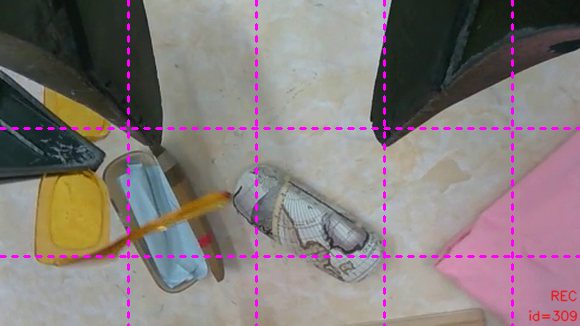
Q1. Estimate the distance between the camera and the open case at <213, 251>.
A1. 464mm

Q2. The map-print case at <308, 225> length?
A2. 154mm

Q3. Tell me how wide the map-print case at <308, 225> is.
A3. 60mm

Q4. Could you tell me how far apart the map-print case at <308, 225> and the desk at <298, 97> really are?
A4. 120mm

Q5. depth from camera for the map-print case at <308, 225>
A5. 436mm

